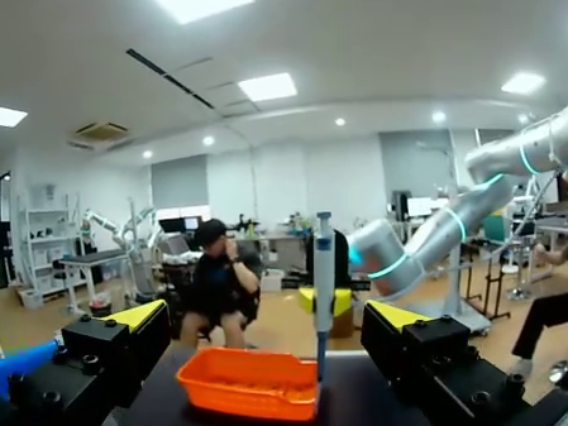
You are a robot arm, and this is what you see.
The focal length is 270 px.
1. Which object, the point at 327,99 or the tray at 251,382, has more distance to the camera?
The point at 327,99
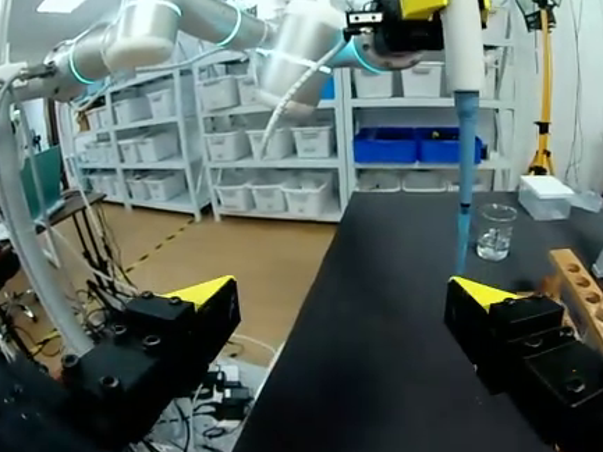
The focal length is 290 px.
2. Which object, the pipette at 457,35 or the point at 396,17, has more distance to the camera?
The point at 396,17
